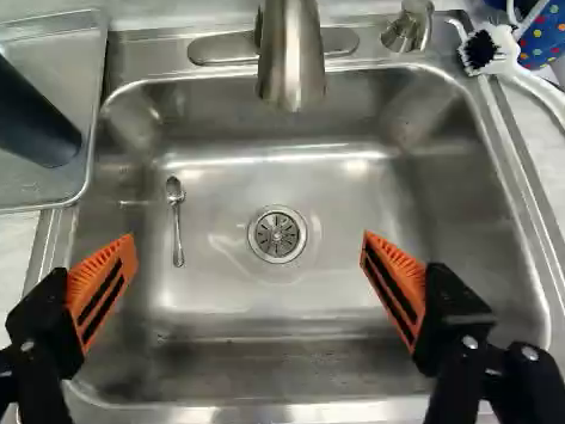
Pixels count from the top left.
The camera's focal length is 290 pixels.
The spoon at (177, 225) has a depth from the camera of 55.7 centimeters.
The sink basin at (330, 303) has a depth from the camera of 48.9 centimeters.
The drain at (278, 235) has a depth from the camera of 54.2 centimeters.
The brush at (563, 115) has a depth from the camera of 37.6 centimeters.
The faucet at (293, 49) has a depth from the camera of 19.4 centimeters.
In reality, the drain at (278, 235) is 10.8 centimeters wide.
